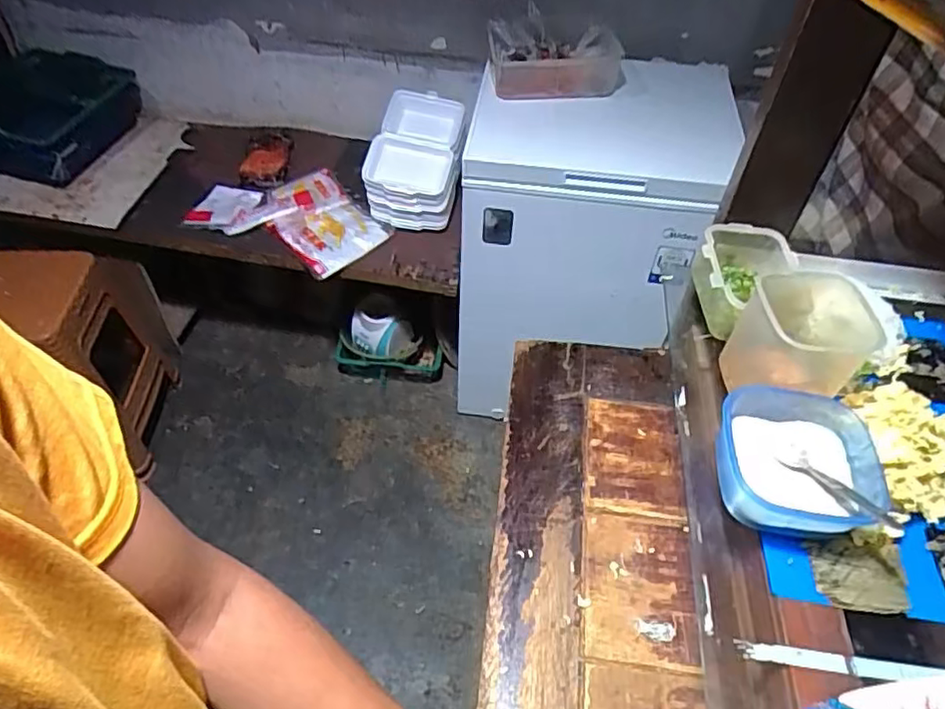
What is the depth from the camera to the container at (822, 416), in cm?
53.5
